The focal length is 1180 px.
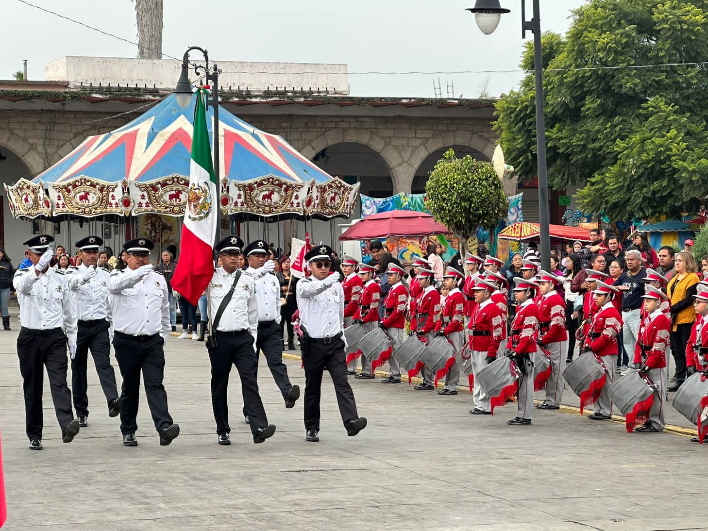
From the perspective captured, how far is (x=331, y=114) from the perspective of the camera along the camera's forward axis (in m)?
36.2

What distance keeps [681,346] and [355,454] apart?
6.08m

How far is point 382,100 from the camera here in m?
35.8

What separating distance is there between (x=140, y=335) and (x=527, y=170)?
2313 cm

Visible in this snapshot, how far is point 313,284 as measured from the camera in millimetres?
11181

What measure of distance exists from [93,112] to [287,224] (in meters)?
7.30

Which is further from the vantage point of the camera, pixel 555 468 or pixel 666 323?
pixel 666 323

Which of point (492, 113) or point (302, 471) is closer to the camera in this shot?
point (302, 471)

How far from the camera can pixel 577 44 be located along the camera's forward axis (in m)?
30.8

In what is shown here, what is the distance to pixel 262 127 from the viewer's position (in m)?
35.9

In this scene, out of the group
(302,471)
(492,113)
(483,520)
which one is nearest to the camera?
(483,520)

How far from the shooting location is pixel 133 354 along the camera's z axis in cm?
1066

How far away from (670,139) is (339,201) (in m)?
8.11

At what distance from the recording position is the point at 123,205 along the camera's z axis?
2601cm

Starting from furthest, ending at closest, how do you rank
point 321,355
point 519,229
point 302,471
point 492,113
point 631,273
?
point 492,113 → point 519,229 → point 631,273 → point 321,355 → point 302,471

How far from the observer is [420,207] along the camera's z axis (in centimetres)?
3197

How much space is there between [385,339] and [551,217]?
2616 centimetres

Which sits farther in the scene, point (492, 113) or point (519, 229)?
point (492, 113)

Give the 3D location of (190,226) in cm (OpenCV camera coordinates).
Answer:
(-158, -38, 1142)

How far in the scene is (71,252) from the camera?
3306 cm

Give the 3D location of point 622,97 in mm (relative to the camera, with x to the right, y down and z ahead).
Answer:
(6950, -4346, 30600)

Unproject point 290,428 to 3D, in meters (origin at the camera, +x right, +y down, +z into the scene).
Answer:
(-0.65, 1.66, 12.02)

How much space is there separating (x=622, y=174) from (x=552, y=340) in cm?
1678
